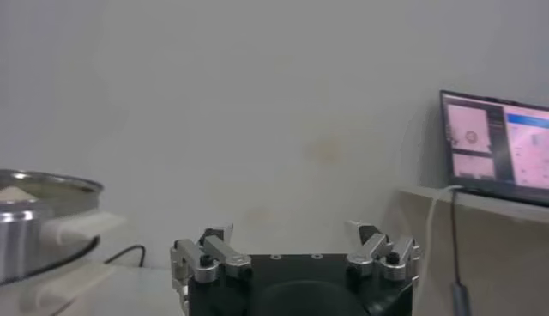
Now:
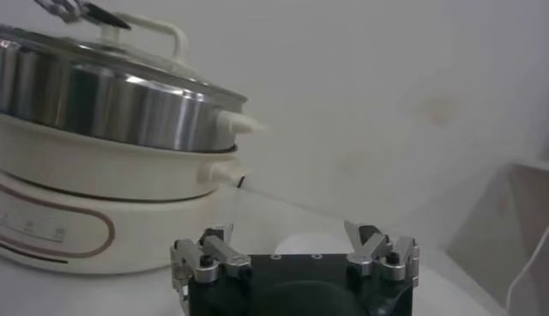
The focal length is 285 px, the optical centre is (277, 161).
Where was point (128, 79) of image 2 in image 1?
out of view
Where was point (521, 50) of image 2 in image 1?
[381, 93]
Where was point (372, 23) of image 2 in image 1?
[251, 82]
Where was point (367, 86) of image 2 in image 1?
[257, 140]
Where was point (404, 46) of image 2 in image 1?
[284, 100]
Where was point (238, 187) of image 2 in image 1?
[139, 266]
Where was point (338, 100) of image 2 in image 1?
[231, 157]
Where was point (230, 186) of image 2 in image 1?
[128, 268]
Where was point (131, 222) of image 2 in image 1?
out of view
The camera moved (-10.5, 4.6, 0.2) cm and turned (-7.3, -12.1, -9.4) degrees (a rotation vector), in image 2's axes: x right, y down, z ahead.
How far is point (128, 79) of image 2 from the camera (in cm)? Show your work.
Same point in image 1: out of view, so can't triangulate
Depth by eye: about 25.1 cm
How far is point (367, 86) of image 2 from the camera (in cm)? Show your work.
Same point in image 1: (257, 140)
Lens distortion: small
Corrected for the turn = (257, 140) rotated by (7.3, 12.1, 9.4) degrees = (324, 105)
Disparity in x = 324 - 367 = -43 px
Pixels from centre = 324 - 277 = 47 px
Depth = (focal length * move right - pixels from centre * move ahead) / disparity = (285 * (-10.5) - 47 * 0.2) / (-43) = (-2992.5 - 9.4) / (-43) = -3001.9 / (-43) = 69.8 cm
